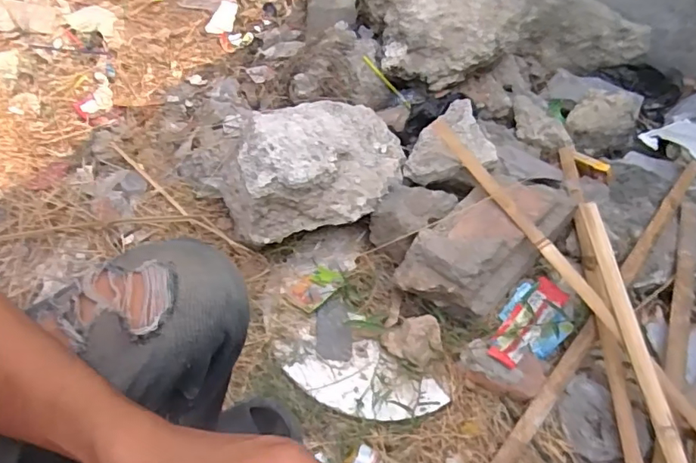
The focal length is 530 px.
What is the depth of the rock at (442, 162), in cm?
106.1
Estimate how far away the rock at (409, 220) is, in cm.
96.9
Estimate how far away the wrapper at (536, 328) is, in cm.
89.8
